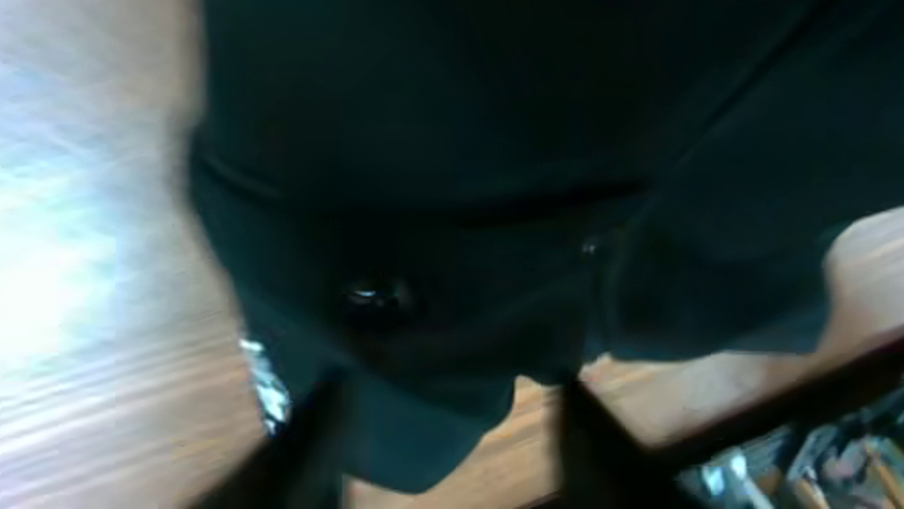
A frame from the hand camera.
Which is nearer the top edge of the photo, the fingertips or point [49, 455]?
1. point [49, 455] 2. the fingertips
2
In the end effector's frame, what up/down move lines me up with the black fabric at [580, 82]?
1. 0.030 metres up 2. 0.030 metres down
1
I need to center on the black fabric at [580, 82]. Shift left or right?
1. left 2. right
2
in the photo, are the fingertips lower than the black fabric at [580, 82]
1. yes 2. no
1
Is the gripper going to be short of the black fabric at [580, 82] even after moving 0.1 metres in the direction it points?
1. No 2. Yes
1
